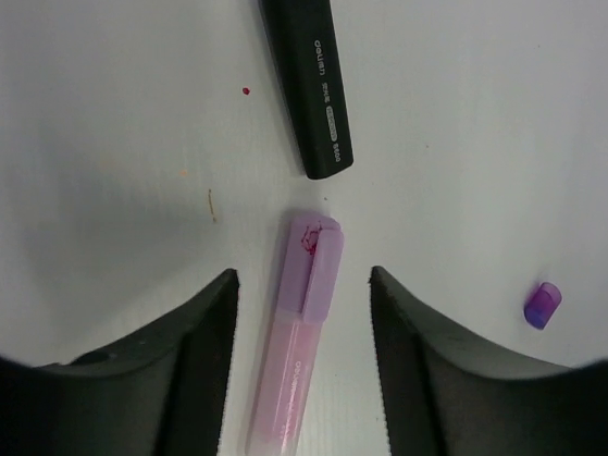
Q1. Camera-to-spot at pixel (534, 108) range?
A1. 29.2 cm

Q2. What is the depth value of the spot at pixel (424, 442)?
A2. 8.0 cm

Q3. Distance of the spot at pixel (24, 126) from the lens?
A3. 12.0 cm

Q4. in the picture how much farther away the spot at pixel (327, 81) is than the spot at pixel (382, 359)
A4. 4.0 cm

